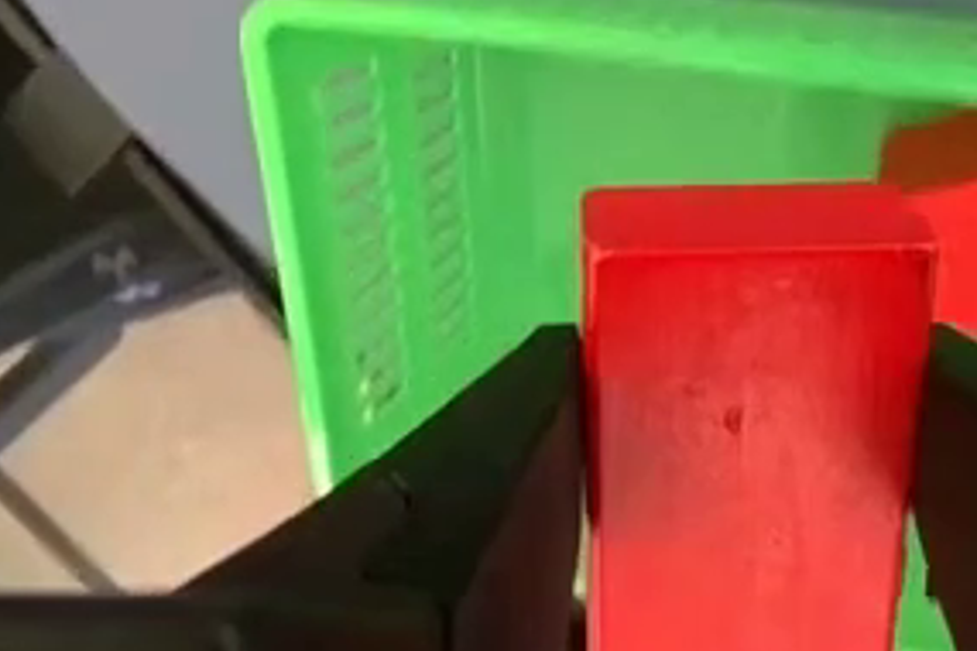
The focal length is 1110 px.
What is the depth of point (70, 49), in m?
0.24
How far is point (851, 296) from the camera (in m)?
0.09
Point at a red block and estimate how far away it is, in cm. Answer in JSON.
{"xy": [752, 286], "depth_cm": 8.9}
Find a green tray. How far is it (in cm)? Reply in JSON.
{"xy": [471, 97], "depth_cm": 20.4}
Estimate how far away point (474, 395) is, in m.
0.09
